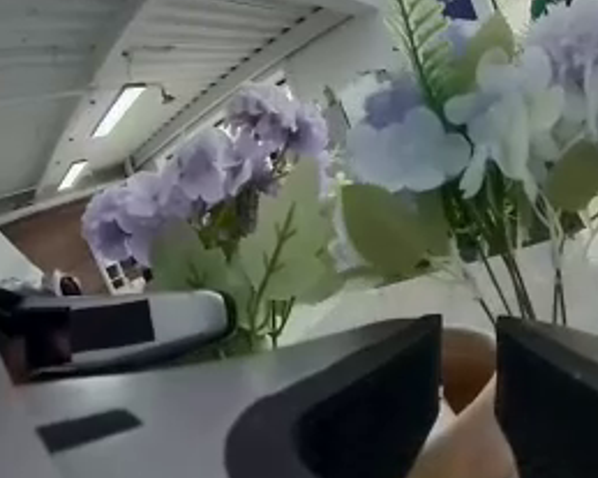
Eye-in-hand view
How far does pixel (382, 63) lie from the point of view of this shot?
Around 3.08 meters
Tell me how far into the scene pixel (167, 33) sits, measured from the camera.
Around 2.94 meters
Give the 3D distance separating pixel (456, 1) and pixel (167, 33).
Around 2.59 meters
does pixel (169, 70) exceed 8.6 meters in distance from the camera
Reply YES or NO.
NO
Camera-to-pixel (359, 26) range?
Around 3.10 meters
Is pixel (204, 75) farther from the camera than pixel (456, 1), or is it the other way around?
Pixel (204, 75)
